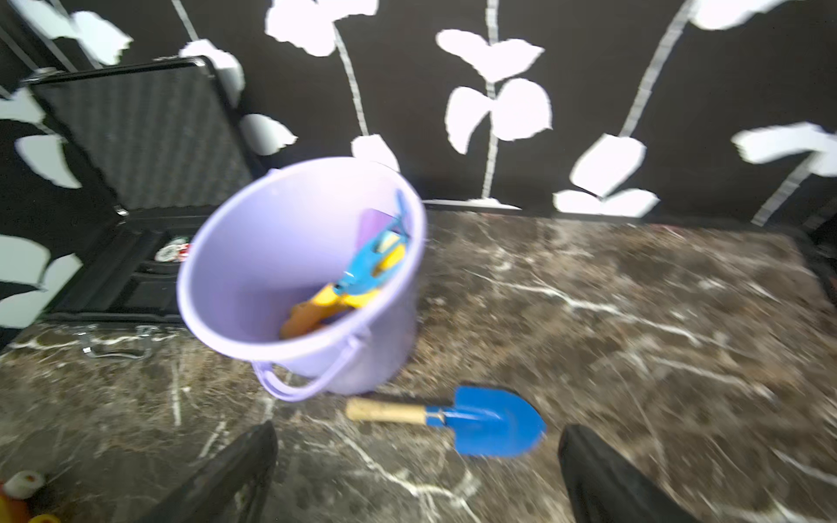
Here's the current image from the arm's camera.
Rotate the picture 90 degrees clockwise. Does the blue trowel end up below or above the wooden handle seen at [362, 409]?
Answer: below
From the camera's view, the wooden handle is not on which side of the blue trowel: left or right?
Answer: right
